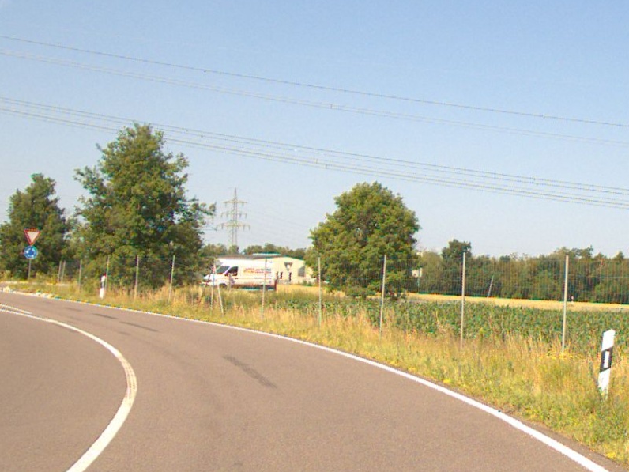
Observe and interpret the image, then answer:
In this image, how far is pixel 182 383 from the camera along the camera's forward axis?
19.7m

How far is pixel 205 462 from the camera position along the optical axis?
11258 mm

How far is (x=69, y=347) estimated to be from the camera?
28.5 meters

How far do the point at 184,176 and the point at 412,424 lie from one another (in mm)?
56532

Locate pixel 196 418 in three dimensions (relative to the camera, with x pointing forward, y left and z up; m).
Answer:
(14.94, 1.35, -2.01)

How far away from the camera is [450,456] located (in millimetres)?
11541

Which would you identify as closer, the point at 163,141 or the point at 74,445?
the point at 74,445

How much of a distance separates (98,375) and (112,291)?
36.9 metres

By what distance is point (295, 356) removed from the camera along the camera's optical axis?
82.8 ft

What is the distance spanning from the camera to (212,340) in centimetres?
3059

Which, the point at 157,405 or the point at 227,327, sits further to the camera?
the point at 227,327

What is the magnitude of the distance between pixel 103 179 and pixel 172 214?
4.18 m

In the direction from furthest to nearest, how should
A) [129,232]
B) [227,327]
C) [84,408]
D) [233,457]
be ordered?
[129,232]
[227,327]
[84,408]
[233,457]

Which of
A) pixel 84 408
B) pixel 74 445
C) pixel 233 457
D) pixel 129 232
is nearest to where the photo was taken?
pixel 233 457

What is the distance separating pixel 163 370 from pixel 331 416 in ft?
25.1

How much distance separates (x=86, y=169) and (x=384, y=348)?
47.1 m

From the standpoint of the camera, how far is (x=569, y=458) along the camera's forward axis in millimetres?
11119

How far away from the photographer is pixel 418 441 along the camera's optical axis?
12.5m

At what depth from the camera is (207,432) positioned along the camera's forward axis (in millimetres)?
13634

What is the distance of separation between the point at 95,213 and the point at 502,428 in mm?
58361

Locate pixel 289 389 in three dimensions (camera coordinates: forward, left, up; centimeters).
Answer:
(1835, 34, -209)

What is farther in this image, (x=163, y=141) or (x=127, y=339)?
(x=163, y=141)

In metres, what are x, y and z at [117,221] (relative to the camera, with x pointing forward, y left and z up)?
(69.56, 10.33, 0.69)
